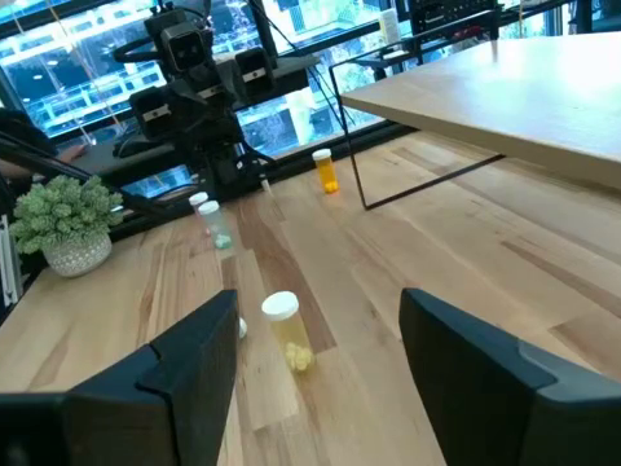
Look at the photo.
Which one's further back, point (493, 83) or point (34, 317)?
Point (34, 317)
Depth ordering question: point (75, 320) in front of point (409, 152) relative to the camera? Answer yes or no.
Yes
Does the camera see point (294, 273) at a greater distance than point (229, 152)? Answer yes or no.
No
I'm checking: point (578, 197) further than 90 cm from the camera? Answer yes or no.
No
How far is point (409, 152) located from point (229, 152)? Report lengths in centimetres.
30.1 cm
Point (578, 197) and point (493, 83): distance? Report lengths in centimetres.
17.8 cm
